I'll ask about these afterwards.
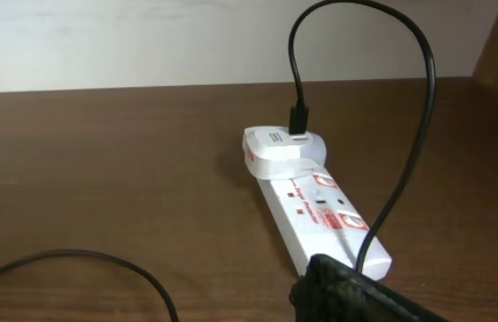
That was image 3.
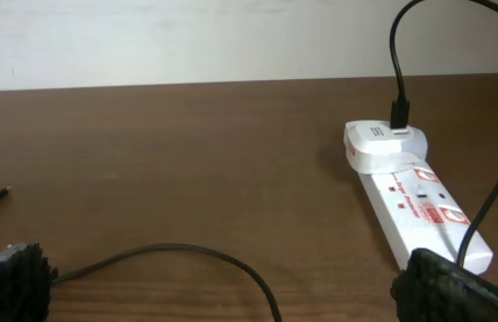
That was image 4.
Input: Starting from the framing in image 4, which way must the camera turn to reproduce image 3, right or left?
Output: Right
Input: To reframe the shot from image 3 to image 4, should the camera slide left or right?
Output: Left
